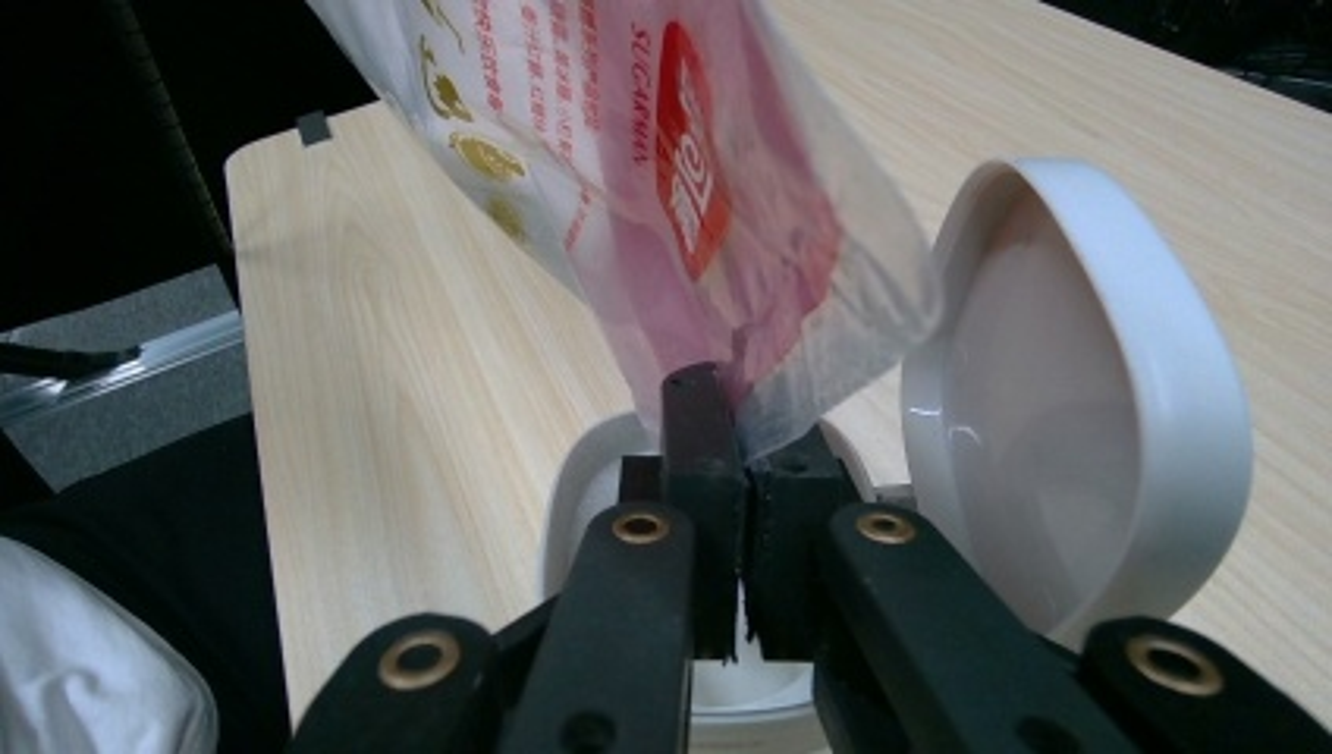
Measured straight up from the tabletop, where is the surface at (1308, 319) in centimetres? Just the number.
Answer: 0.0
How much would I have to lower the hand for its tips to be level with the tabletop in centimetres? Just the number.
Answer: 14.7
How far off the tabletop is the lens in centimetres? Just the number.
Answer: 23.9
